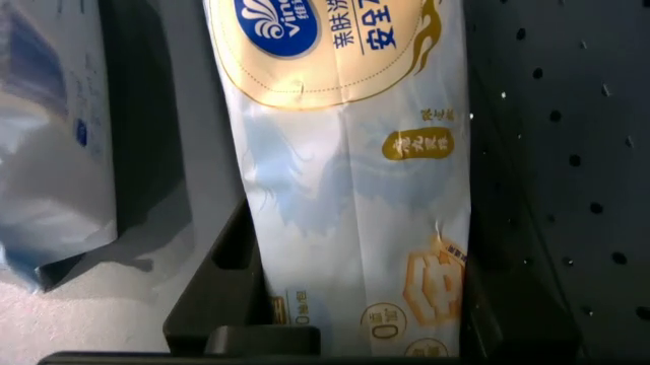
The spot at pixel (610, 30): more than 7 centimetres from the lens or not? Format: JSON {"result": true}
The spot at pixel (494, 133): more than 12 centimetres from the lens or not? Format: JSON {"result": true}
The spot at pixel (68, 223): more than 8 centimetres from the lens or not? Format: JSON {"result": true}
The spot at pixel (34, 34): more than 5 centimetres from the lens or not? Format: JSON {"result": true}
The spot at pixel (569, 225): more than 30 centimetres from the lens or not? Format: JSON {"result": false}
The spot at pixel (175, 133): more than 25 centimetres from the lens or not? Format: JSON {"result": false}
